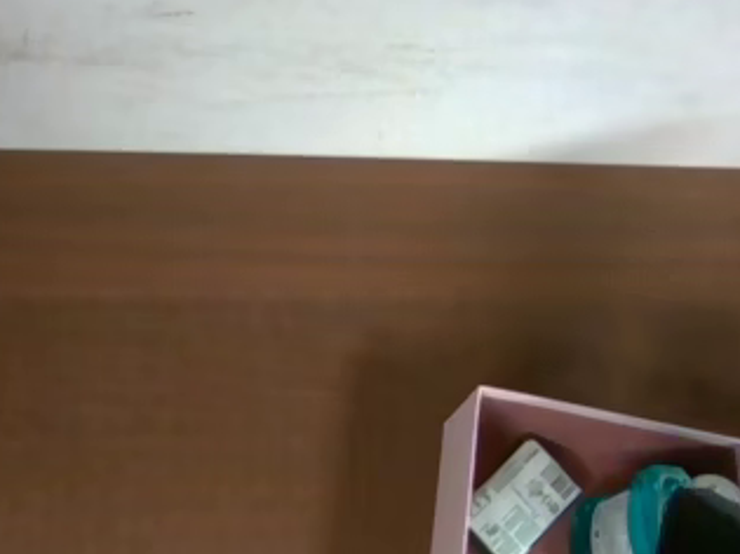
(1) closer to camera: the spot at pixel <261, 3> or the spot at pixel <619, 193>?
Solution: The spot at pixel <261, 3>.
(2) Checking: how far is the spot at pixel <78, 541> from my camera right now?
Solution: 20.9 in.
(3) What's the distance to the spot at pixel <55, 296> from the camera position?
Solution: 24.2 in.
(4) please estimate depth for the spot at pixel <238, 369>
Solution: 24.0 in.
(5) Is distance camera to the spot at pixel <736, 320> smaller than 20 in? Return a boolean.
Solution: False
(6) Along the viewing direction, how far away is the spot at pixel <616, 66>?
Solution: 25.4 in.
(7) How far is the spot at pixel <78, 541> away from the spot at pixel <619, 193>?
Solution: 22.5 in.
